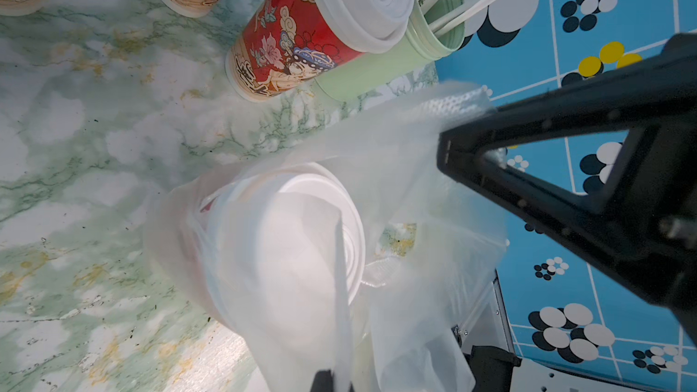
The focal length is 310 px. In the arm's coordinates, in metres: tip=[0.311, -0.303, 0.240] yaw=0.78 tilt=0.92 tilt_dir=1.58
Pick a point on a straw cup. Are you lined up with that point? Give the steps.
Straw cup: pixel (385, 65)
Where the gripper would land if lowered straight down: (143, 307)
Gap right in the image ≈ 0.202 m
Gap up in the image ≈ 0.237 m
Image right, in the arm's axes = (cos(yaw), sin(yaw)) = (cos(0.78), sin(0.78)) = (0.711, 0.703)
Image up, in the arm's axes = (-sin(yaw), cos(yaw)) = (-0.703, 0.711)
Move = gap right × image right + gap up × image up = 0.202 × (0.711, 0.703) + 0.237 × (-0.703, 0.711) = (-0.023, 0.311) m
New position = tip + move = (0.311, -0.303) + (-0.023, 0.311) = (0.288, 0.008) m
Length of the move = √((-0.023)² + 0.311²) = 0.312 m
Lined up (within 0.02 m)? 0.312 ≥ 0.02, so no
